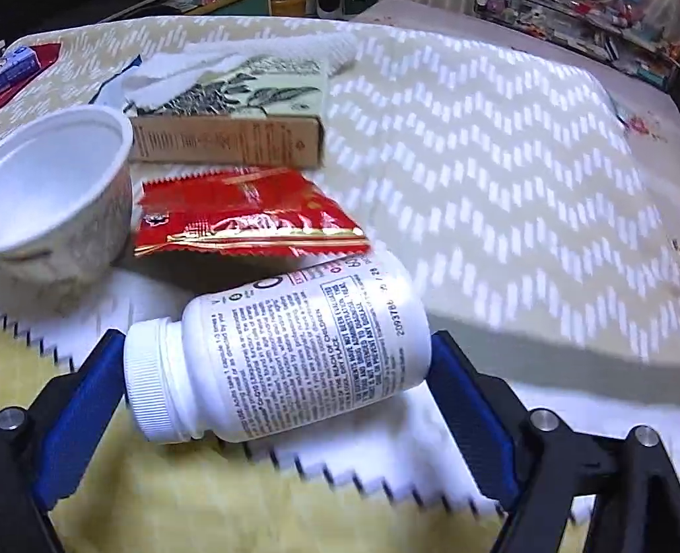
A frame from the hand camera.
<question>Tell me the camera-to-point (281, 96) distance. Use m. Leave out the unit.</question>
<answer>0.189</answer>
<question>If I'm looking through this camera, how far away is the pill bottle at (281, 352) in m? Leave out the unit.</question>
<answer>0.099</answer>
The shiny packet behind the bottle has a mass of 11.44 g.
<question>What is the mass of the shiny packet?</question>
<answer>The shiny packet has a mass of 11.44 g.</answer>
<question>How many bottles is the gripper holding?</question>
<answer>The gripper is holding one bottle.</answer>
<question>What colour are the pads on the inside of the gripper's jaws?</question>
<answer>The pads are blue.</answer>
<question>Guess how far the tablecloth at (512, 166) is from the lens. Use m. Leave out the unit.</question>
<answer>0.208</answer>
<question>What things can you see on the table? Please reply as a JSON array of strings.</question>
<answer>["white bottle", "red packet", "white tub", "box", "white crumpled cloth or tissue", "patterned tablecloth"]</answer>
